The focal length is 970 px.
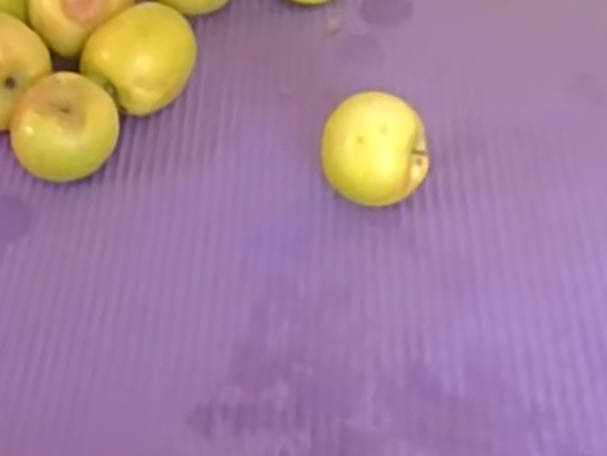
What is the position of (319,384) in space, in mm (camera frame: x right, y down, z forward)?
(7, 72, 448)

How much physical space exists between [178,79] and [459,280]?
19.0 cm

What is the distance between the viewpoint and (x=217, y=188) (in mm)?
527

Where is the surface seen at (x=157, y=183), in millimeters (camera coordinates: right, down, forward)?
(-80, -24, 529)

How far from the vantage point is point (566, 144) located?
21.90 inches

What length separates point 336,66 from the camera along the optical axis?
585 millimetres

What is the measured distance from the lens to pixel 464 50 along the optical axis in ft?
1.986

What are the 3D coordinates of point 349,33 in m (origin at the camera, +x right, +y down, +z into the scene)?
(0.026, -0.116, 0.606)

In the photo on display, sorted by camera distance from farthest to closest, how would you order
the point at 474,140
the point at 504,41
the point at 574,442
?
the point at 504,41
the point at 474,140
the point at 574,442

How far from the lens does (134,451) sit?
1.365 feet

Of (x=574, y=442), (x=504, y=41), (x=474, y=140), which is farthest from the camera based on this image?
(x=504, y=41)

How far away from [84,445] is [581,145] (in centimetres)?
31.2

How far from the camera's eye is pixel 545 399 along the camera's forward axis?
45.1 centimetres

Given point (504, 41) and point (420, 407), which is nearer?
point (420, 407)

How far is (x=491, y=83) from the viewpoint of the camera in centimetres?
58.6

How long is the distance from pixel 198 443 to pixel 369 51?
0.278 m

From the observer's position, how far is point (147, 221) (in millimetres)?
512

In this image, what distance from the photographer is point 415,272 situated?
49.6 centimetres

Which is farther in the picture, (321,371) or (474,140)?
(474,140)

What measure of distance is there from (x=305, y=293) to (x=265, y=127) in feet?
0.376

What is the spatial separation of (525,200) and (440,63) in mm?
110

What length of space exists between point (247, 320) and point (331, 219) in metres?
0.078

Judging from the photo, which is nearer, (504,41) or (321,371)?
(321,371)
